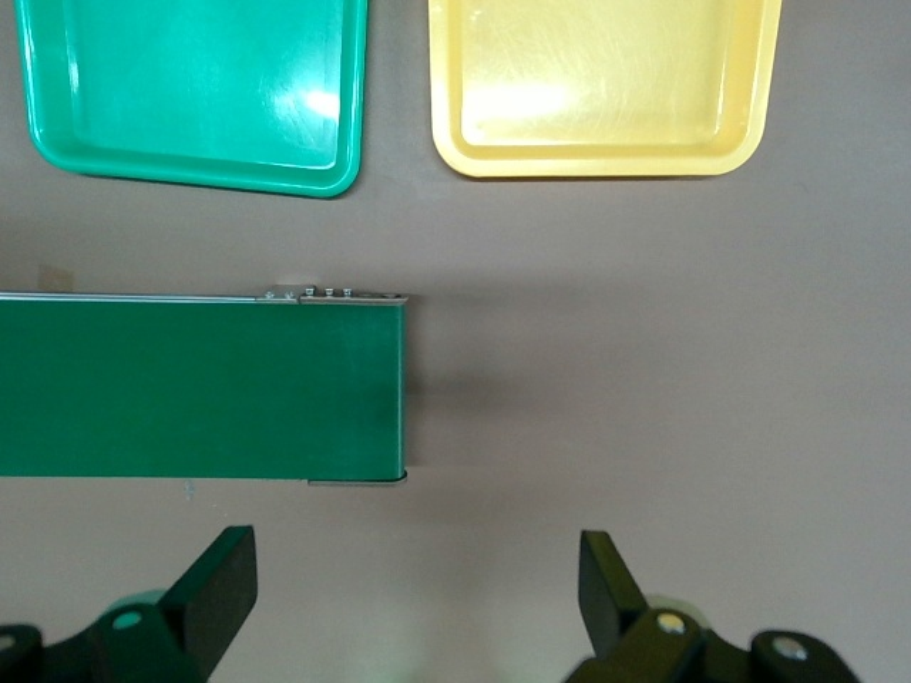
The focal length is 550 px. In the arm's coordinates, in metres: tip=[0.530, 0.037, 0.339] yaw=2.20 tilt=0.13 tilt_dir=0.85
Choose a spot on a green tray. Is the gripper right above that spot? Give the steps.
Green tray: pixel (306, 104)
Going straight down, the gripper lands at: (432, 319)
Gap right in the image ≈ -0.099 m
Gap up in the image ≈ 0.181 m
Image right, in the arm's axes = (cos(yaw), sin(yaw)) = (cos(2.20), sin(2.20)) = (-0.589, 0.808)
Image up, in the arm's axes = (-sin(yaw), cos(yaw)) = (-0.808, -0.589)
Move = gap right × image right + gap up × image up = -0.099 × (-0.589, 0.808) + 0.181 × (-0.808, -0.589) = (-0.088, -0.187) m
Target = tip + move = (0.530, 0.037) + (-0.088, -0.187) = (0.442, -0.150) m
Distance to move = √((-0.088)² + (-0.187)²) = 0.207 m
Lined up (within 0.02 m)? 0.207 ≥ 0.02, so no
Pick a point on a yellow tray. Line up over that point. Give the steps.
Yellow tray: pixel (570, 86)
Going straight down, the gripper lands at: (432, 319)
Gap right in the image ≈ 0.116 m
Gap up in the image ≈ 0.194 m
Image right, in the arm's axes = (cos(yaw), sin(yaw)) = (cos(2.20), sin(2.20)) = (-0.589, 0.808)
Image up, in the arm's axes = (-sin(yaw), cos(yaw)) = (-0.808, -0.589)
Move = gap right × image right + gap up × image up = 0.116 × (-0.589, 0.808) + 0.194 × (-0.808, -0.589) = (-0.225, -0.021) m
Target = tip + move = (0.530, 0.037) + (-0.225, -0.021) = (0.305, 0.016) m
Distance to move = √((-0.225)² + (-0.021)²) = 0.226 m
Lined up already (within 0.02 m)? 0.226 ≥ 0.02, so no
